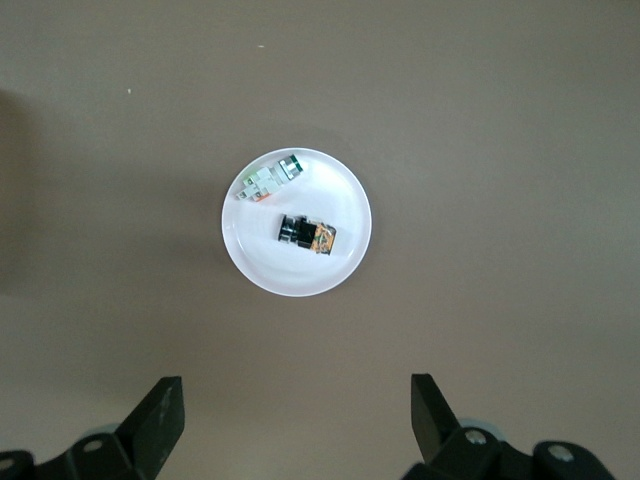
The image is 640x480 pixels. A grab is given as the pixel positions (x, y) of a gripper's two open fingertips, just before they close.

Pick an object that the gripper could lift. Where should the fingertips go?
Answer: [[301, 253], [313, 210]]

